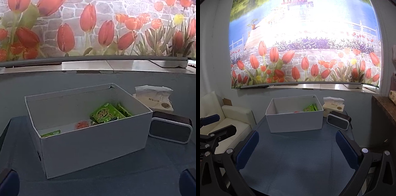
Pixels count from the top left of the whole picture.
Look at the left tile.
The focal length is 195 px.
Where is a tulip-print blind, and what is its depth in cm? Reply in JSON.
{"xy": [57, 5], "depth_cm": 56.1}
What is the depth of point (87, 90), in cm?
60.6
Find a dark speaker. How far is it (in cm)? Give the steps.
Location: (171, 130)
Edges: (168, 141), (174, 114)
Size in pixels = sqrt((174 - 168)^2 + (141 - 114)^2) = 28 px
Real size: about 8.4 cm
Distance from the camera = focal length * real size / size in pixels = 195 * 8.4 / 28 = 58.5 cm
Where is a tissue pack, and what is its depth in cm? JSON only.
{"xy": [153, 96], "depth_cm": 62.3}
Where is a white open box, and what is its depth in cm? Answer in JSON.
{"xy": [95, 148], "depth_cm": 44.6}
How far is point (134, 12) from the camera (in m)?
0.64
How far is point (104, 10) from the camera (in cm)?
61.0
